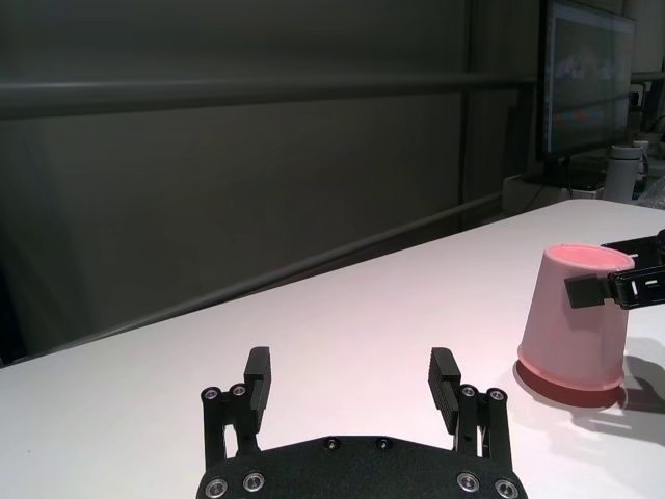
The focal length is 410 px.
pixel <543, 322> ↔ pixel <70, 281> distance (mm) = 772
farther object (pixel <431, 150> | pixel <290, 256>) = pixel <431, 150>
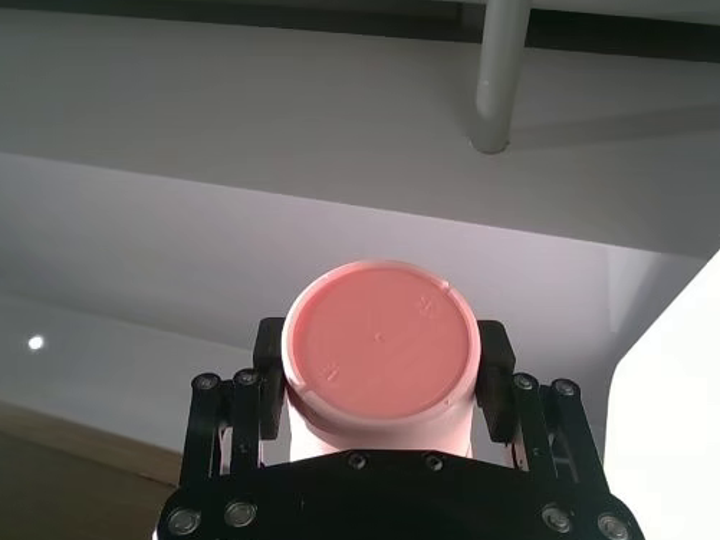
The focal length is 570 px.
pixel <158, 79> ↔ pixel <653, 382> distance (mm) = 834
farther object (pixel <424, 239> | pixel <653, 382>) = pixel <424, 239>
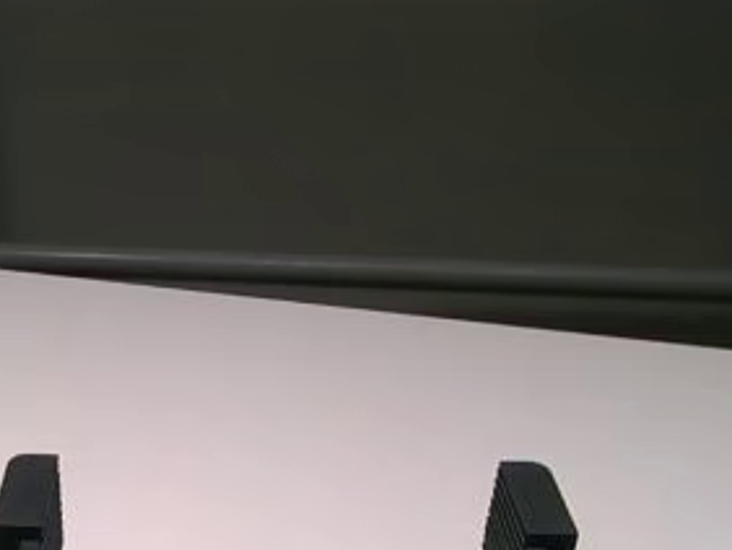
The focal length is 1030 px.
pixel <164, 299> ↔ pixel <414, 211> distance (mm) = 515
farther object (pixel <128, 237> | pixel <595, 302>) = pixel <128, 237>
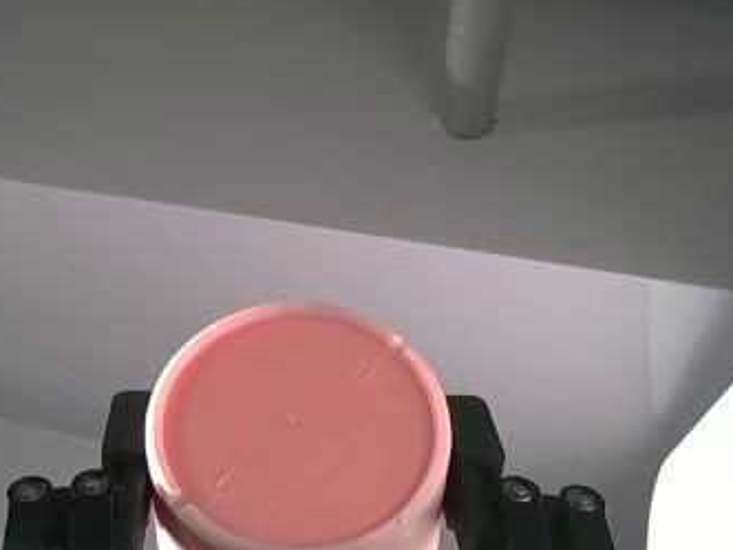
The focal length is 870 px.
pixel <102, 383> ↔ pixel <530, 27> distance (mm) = 603
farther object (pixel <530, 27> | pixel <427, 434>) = pixel <530, 27>
